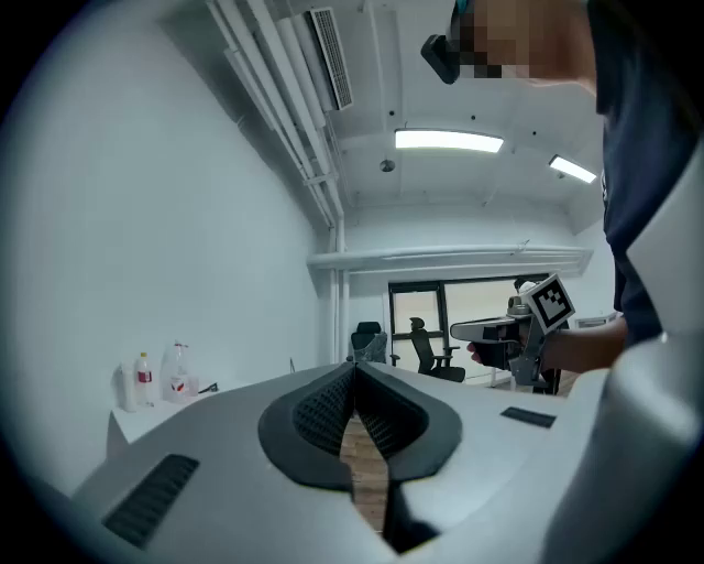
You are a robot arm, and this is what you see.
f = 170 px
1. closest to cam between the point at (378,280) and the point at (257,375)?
point at (257,375)
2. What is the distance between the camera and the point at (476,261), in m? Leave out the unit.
2.3
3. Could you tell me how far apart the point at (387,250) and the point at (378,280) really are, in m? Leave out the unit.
0.6
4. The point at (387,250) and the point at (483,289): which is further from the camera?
point at (483,289)
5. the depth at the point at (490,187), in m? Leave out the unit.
2.4
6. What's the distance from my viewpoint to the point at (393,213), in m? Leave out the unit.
2.7
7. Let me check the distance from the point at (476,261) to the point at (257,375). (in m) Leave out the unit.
3.2
